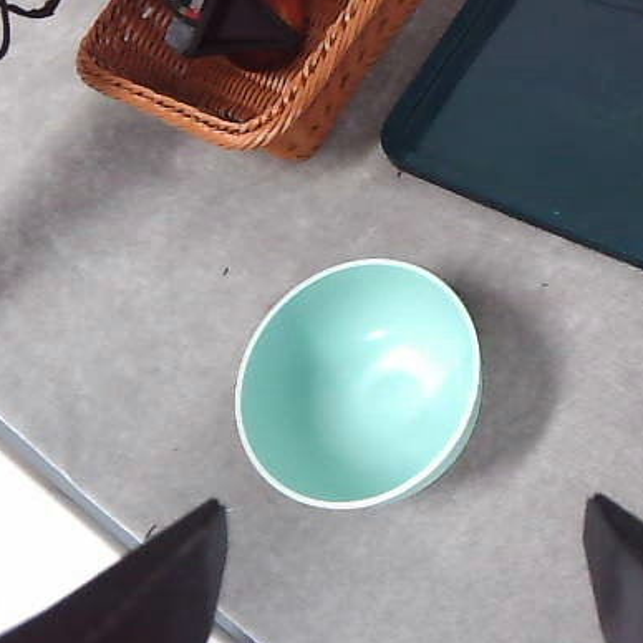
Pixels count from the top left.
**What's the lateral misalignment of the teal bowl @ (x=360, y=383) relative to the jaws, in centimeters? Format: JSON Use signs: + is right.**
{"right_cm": -2.3}

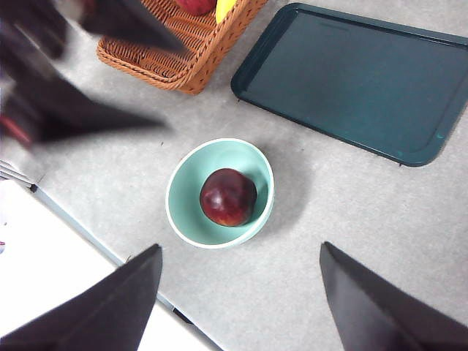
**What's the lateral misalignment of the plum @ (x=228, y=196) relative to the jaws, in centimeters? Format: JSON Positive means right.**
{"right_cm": -1.2}

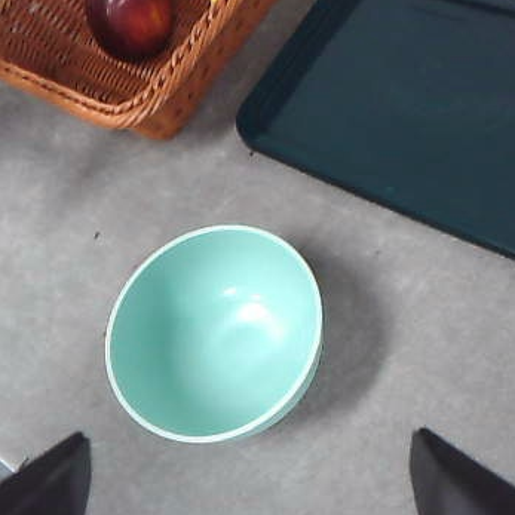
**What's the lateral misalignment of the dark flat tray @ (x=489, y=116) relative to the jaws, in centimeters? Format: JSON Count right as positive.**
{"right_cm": 14.5}

